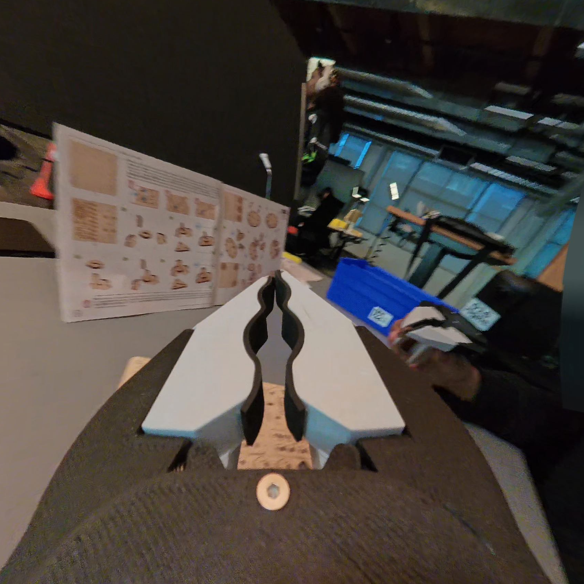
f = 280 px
**farther from camera: point 326,266 than point 409,329? Write 1 for yes and 0 for no.**
1

**farther from camera: point 285,64 than point 257,24? Write 1 for yes and 0 for no.**
1

**farther from camera: point 538,353 than point 321,146? Write 1 for yes and 0 for no.**
1

**Depth reading at point 286,221? In mm, please. Digits only.**
532

